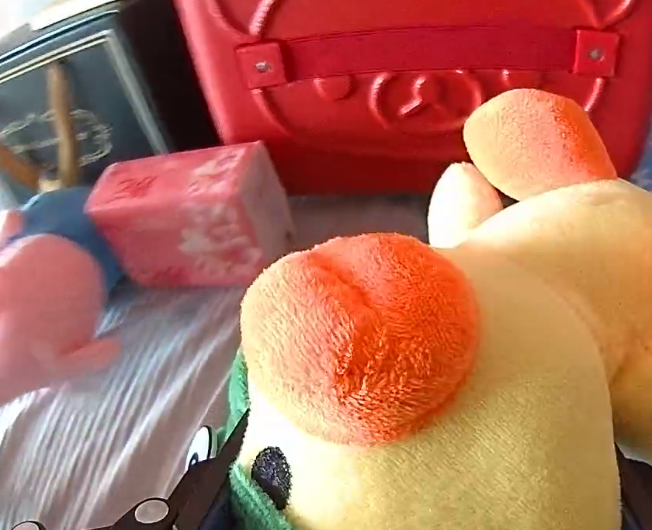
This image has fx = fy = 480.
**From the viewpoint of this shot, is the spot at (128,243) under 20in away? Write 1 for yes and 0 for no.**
1

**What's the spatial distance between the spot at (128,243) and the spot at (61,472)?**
6.5in

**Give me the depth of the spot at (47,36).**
10.7in

